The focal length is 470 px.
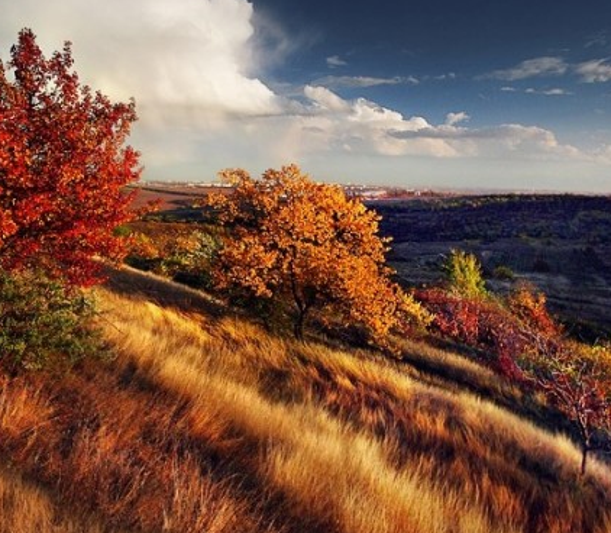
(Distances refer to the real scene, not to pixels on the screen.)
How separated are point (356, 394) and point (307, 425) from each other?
12.3 feet

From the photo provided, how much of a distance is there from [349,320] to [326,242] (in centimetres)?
254

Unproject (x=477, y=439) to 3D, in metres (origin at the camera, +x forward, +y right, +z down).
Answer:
(10.40, 3.20, 3.30)

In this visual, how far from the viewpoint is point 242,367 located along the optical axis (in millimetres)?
10758

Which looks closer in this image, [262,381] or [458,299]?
[262,381]

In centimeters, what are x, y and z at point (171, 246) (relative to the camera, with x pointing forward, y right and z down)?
(3199, -958, -142)

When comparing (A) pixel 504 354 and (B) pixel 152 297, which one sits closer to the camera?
(B) pixel 152 297

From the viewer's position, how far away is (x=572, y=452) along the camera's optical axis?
12.3 metres

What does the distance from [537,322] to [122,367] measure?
129ft

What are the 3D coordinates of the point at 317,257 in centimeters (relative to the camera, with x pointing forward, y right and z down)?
(1378, 21, -33)

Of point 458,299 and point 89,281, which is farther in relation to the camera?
point 458,299

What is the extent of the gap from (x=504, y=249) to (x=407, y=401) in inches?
3045

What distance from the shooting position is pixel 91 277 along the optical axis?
734cm

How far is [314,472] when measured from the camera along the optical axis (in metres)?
5.69

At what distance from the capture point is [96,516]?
3.73m

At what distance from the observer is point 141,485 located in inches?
169

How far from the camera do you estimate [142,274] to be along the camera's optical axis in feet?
75.3

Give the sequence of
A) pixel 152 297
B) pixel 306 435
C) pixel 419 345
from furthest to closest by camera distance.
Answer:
pixel 419 345 > pixel 152 297 > pixel 306 435

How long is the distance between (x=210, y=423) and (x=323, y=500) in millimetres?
1987

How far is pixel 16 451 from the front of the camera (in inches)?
174

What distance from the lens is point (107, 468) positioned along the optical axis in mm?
4425

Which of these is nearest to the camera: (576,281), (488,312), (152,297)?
(152,297)

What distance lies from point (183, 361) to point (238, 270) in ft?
15.6
